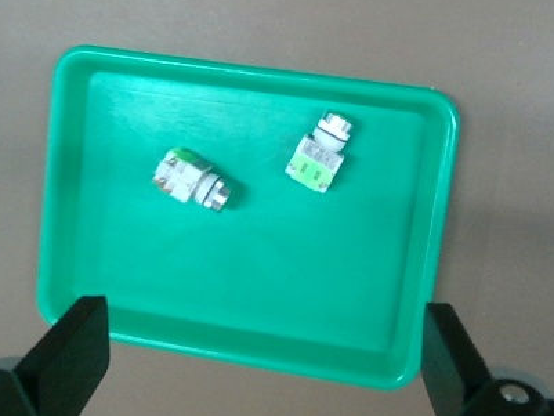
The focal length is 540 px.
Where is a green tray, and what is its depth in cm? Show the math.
Location: (254, 325)
Endpoints: (43, 193), (441, 243)
Apparent size = sqrt((441 - 43)^2 + (243 - 193)^2) = 401 px
Real size ≈ 34.1 cm
Distance = focal length * real size / apparent size = 540 * 34.1 / 401 = 45.9 cm
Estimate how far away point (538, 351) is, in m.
0.458
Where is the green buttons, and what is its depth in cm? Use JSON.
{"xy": [188, 180], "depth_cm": 43.5}
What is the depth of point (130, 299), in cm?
49.0
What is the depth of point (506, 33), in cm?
43.7
